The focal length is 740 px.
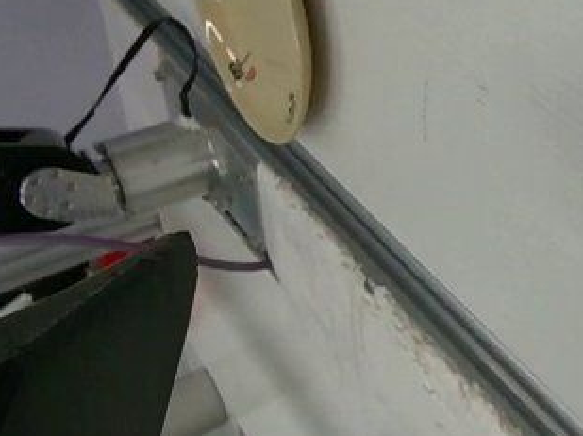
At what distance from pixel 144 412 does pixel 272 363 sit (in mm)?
575

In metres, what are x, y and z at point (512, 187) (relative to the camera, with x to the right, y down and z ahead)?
(0.080, -0.011, 0.263)

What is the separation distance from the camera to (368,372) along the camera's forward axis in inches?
18.28

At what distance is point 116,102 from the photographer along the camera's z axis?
874 mm

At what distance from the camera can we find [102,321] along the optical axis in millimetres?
114

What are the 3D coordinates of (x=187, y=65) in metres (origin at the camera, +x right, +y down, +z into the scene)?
(-0.078, -0.118, 0.582)

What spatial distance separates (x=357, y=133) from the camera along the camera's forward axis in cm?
36.7

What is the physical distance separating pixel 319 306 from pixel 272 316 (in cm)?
13.4

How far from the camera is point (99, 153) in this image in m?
0.57

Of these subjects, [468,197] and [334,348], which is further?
[334,348]

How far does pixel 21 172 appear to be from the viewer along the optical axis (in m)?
0.53

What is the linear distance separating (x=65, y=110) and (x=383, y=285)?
562mm

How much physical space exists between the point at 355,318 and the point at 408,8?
218mm

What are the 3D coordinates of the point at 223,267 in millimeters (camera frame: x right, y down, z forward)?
(-56, 41, 671)

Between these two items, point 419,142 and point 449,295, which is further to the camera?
point 449,295

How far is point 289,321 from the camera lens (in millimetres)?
596

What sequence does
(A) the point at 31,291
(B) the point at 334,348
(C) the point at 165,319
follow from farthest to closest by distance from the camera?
(A) the point at 31,291 → (B) the point at 334,348 → (C) the point at 165,319

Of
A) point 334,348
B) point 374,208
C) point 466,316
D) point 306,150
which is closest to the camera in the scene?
point 466,316

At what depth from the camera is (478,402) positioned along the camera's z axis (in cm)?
34.1

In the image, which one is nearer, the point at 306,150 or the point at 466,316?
the point at 466,316

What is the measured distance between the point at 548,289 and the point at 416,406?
0.540 ft

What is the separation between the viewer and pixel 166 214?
88.1 cm

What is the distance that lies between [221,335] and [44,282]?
0.789 feet
